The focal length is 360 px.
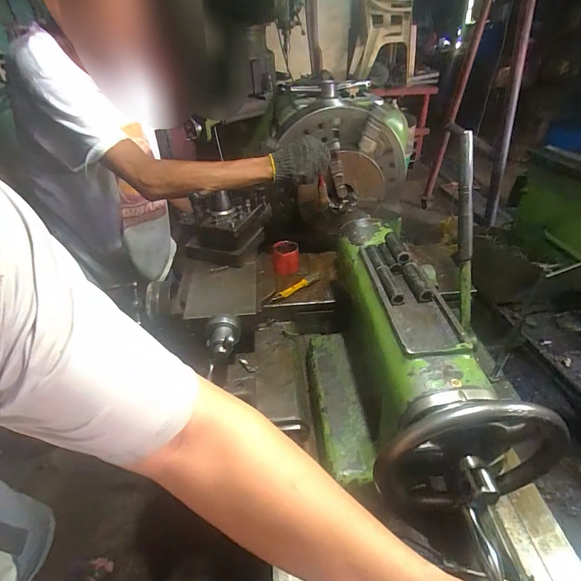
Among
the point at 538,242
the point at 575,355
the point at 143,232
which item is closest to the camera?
the point at 143,232

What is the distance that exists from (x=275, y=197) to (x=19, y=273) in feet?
2.808

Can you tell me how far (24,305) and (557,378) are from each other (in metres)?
1.768

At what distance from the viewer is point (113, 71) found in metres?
1.165

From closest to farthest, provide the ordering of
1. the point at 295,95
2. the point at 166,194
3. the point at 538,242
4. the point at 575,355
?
1. the point at 166,194
2. the point at 295,95
3. the point at 575,355
4. the point at 538,242

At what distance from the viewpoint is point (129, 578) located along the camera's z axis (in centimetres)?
114.8

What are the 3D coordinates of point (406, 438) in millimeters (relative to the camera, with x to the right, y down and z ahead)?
(110, 140, 338)

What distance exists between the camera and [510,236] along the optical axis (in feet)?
5.434

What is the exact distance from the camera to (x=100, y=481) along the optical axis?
128.4 centimetres

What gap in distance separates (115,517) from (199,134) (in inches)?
89.52

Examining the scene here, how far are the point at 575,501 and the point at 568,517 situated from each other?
6.6 centimetres

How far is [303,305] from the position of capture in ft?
2.675

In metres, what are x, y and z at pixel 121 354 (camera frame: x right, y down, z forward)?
(-0.124, 0.047, 0.264)

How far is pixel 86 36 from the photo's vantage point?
1001 mm

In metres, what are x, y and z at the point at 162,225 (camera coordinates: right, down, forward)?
(-0.393, -0.200, 1.096)

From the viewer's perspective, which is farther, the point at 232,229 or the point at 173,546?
the point at 173,546

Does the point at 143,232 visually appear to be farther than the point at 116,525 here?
No

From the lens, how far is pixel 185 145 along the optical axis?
2566 mm

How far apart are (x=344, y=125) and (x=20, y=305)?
990 millimetres

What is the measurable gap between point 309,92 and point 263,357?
951 mm

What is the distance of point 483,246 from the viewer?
171.0 centimetres

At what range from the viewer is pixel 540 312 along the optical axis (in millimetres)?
1600
